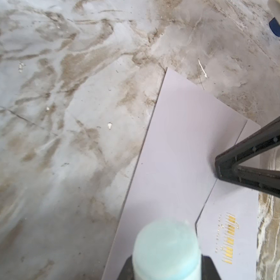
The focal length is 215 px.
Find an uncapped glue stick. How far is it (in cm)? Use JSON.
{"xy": [166, 247], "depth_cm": 7.1}
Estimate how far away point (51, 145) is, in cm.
12.2
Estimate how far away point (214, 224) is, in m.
0.16
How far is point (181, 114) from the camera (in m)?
0.17
